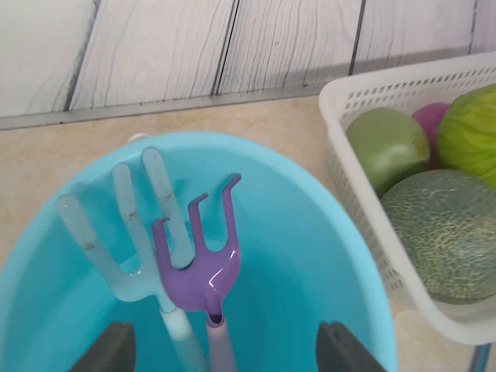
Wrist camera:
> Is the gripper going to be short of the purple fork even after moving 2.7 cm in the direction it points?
yes
